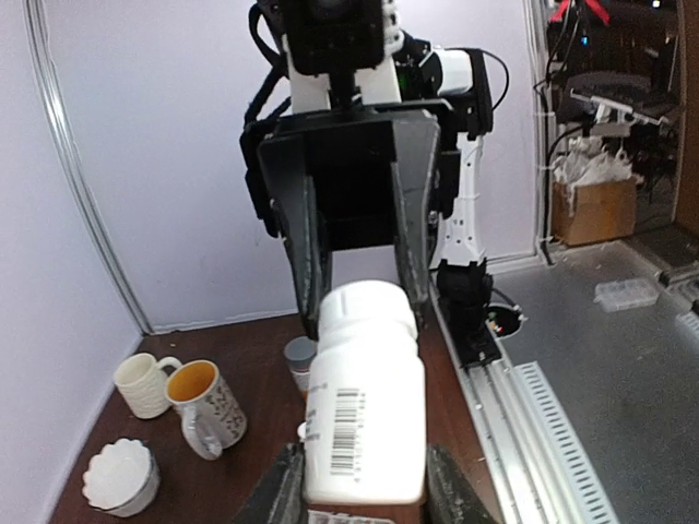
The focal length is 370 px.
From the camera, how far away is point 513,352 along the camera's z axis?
565 mm

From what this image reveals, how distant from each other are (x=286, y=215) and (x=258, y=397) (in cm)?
53.8

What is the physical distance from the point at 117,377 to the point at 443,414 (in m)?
0.56

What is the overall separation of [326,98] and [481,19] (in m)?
0.63

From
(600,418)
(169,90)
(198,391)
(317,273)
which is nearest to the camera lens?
(317,273)

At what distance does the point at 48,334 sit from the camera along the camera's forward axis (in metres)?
0.54

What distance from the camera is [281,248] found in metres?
0.78

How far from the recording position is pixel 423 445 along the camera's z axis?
8.2cm

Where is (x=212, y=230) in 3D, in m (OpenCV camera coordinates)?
(-0.323, -0.093, 0.760)

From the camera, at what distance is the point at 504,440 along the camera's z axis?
1.412ft

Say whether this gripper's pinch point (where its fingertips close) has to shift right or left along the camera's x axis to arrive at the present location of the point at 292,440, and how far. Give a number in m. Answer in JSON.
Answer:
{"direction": "left", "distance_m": 0.101}

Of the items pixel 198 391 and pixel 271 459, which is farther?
pixel 198 391

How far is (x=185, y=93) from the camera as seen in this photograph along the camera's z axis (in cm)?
61.5

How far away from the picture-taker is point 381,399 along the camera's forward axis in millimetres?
83

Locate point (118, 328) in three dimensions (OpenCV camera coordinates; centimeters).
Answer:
(-59.2, 13.4, 76.4)

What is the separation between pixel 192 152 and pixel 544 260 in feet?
2.63

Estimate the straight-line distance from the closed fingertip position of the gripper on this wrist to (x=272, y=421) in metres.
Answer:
0.50

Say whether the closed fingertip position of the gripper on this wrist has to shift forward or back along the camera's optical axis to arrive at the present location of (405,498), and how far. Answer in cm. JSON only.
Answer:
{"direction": "back", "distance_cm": 2.3}

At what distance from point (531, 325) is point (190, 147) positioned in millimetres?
746

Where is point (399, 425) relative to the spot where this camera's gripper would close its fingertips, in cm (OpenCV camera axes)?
(0.8, -1.8, -1.3)

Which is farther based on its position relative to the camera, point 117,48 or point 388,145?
point 117,48

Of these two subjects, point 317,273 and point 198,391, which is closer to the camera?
point 317,273

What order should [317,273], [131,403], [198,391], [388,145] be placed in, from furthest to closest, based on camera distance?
[131,403], [198,391], [388,145], [317,273]

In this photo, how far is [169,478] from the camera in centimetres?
45.1

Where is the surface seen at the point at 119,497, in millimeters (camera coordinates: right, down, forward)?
(-366, 341, 406)

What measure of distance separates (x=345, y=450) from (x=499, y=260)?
0.80 m

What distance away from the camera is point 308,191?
0.13 meters
